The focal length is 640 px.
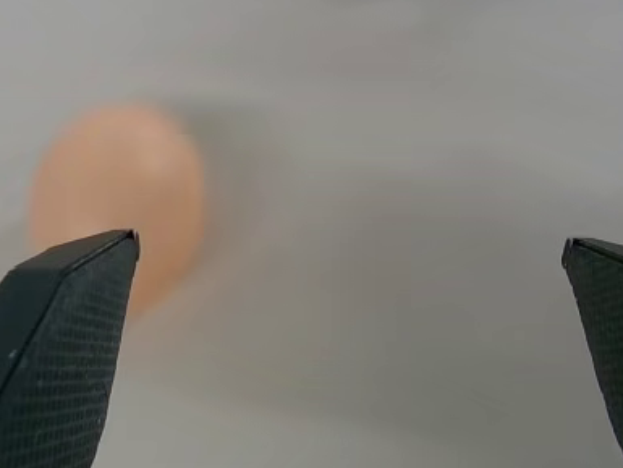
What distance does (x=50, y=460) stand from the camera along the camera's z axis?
0.226 ft

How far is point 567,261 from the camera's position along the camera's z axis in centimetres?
10.3

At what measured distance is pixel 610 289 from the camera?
0.293 ft

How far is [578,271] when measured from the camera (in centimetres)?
9.9

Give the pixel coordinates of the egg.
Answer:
(117,196)

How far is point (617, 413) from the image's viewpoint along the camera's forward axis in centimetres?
8.6

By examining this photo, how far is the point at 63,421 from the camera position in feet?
0.24
